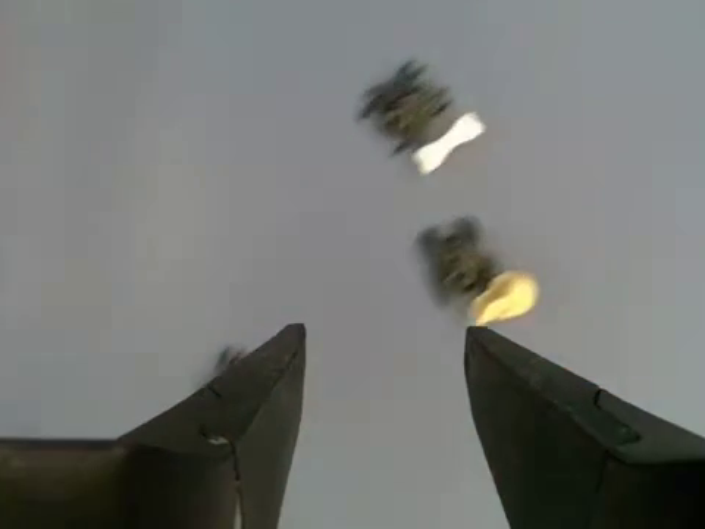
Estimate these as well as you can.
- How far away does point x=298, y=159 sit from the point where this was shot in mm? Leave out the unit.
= 171
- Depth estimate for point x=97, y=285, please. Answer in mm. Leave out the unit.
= 160
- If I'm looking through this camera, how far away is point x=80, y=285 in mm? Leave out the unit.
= 159
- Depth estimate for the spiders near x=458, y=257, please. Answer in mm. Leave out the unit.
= 180
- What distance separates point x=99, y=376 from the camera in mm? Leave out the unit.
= 162
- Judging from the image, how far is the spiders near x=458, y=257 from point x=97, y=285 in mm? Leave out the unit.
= 130
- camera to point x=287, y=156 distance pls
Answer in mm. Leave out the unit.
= 170
